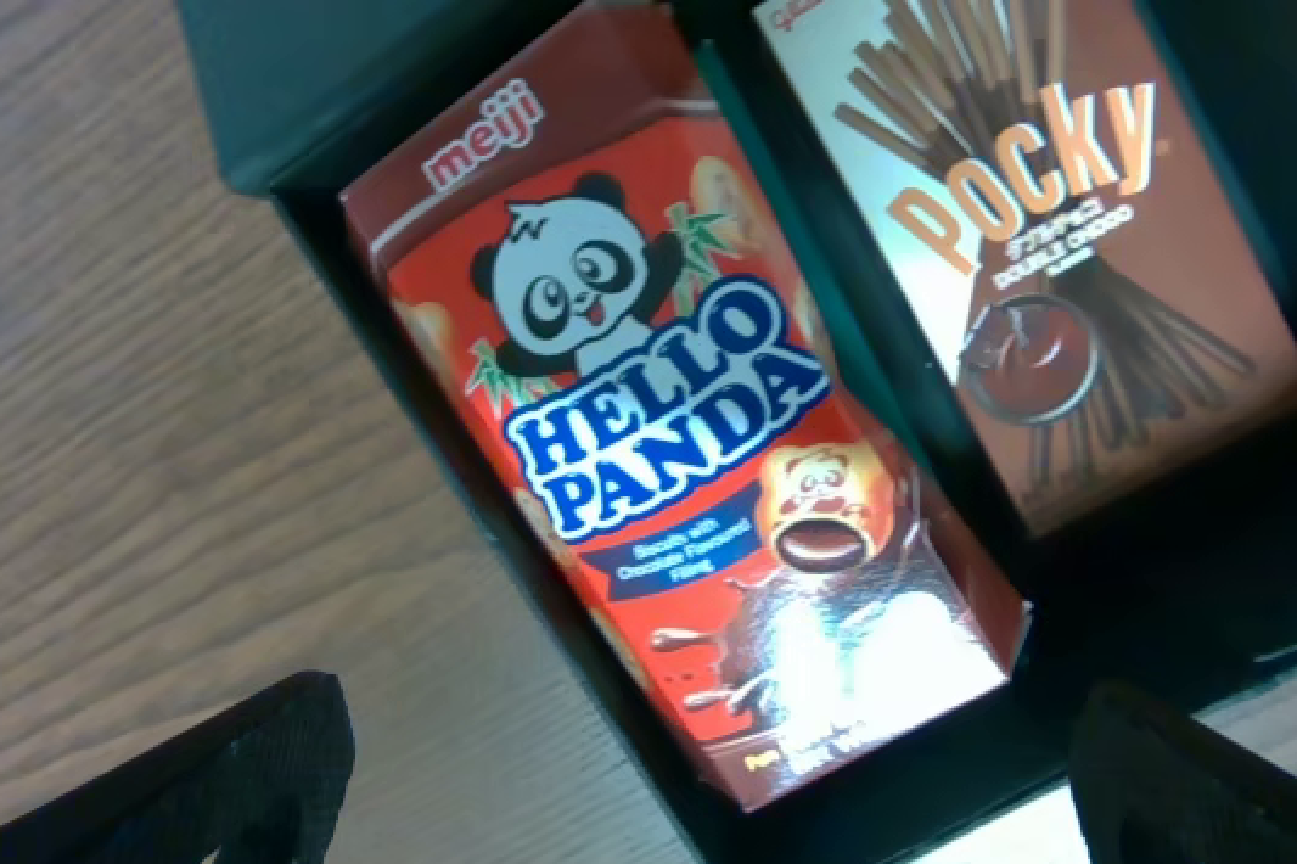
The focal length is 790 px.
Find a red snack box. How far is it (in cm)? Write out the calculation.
Position in the image: (809, 612)
Opposite edges: (482, 84), (882, 741)
Size in the image = √((882 - 482)² + (741 - 84)²) = 769 px
Physical size ≈ 13.8 cm
Distance from the camera = focal length · physical size / size in the image = 790 · 13.8 / 769 = 14.2 cm
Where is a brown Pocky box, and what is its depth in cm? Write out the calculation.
Position in the image: (998, 113)
Opposite edges: (895, 276), (1190, 120)
Size in the image = √((1190 - 895)² + (276 - 120)²) = 334 px
Physical size ≈ 7.5 cm
Distance from the camera = focal length · physical size / size in the image = 790 · 7.5 / 334 = 17.7 cm
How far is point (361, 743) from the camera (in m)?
0.255
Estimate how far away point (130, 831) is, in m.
0.061
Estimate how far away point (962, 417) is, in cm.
20.1
